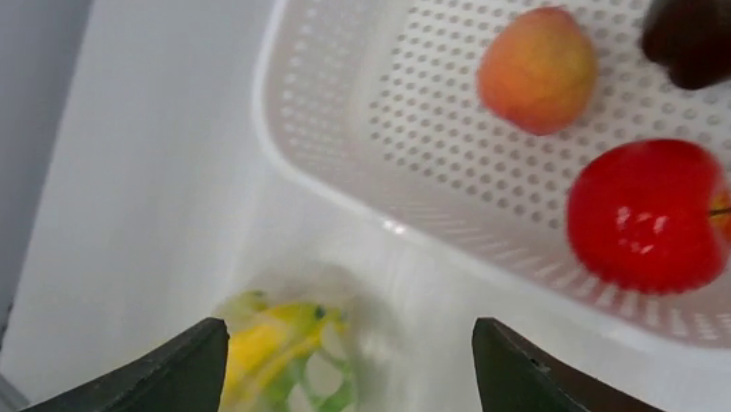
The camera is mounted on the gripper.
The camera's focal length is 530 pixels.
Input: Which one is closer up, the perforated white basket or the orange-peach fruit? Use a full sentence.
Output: Depth-wise, of the perforated white basket and the orange-peach fruit, the nearer is the orange-peach fruit.
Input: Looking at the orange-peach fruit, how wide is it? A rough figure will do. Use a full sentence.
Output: Width-wise, the orange-peach fruit comes in at 6 cm.
